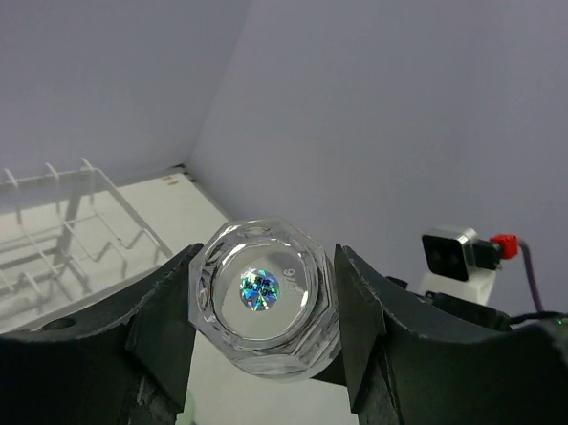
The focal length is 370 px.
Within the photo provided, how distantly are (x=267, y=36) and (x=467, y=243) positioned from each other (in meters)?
0.62

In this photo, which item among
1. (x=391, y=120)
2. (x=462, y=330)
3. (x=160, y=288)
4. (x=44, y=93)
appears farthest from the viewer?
(x=391, y=120)

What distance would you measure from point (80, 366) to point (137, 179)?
0.83 meters

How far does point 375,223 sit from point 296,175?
194 mm

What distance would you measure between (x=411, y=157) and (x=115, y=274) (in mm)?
551

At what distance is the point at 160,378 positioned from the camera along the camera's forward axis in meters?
0.10

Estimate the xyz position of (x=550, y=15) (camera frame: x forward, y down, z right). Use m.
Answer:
(0.504, -0.272, 0.367)

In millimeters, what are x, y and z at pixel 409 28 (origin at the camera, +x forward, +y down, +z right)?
(605, -304, 207)

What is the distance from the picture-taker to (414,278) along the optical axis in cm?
70.1

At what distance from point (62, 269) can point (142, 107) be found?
0.33m

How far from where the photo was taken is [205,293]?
5.69 inches

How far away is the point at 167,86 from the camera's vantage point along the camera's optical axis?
729 mm

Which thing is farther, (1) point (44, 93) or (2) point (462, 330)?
(1) point (44, 93)

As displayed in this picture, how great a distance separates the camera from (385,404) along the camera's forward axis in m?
0.07

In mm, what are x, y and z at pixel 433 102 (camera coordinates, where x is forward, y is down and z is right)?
(614, -183, 249)

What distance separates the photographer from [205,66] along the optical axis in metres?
0.77

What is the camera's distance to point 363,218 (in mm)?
731

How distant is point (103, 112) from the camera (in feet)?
2.16

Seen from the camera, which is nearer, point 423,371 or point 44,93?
point 423,371

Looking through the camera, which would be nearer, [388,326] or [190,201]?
[388,326]

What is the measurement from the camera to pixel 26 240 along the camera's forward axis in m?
0.61

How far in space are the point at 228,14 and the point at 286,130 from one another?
0.25 meters

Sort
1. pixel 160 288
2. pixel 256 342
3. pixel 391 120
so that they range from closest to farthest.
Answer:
pixel 160 288 < pixel 256 342 < pixel 391 120
